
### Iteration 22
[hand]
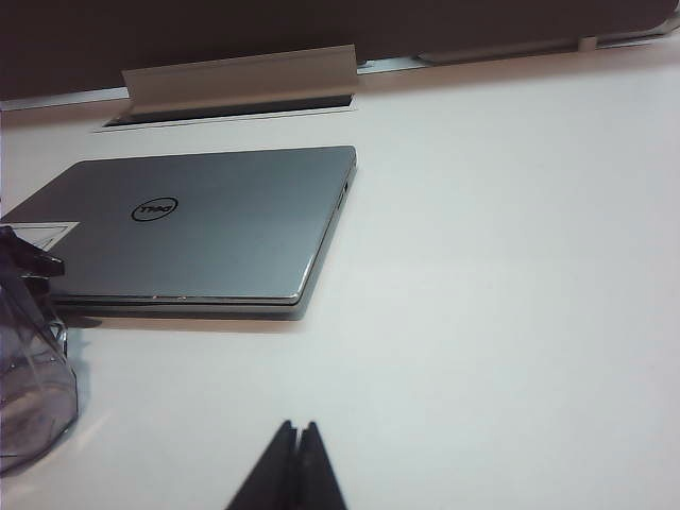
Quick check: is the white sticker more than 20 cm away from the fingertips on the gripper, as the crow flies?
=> Yes.
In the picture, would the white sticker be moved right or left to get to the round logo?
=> Right.

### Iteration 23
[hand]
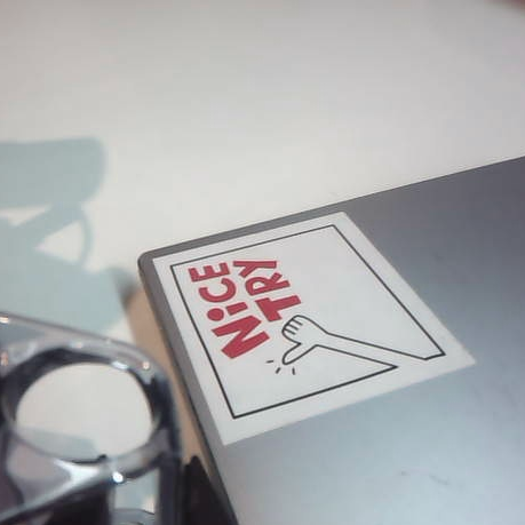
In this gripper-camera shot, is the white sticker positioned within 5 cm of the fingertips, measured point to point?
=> No.
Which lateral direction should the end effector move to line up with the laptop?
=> Right.
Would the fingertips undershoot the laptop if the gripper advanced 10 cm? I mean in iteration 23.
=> No.
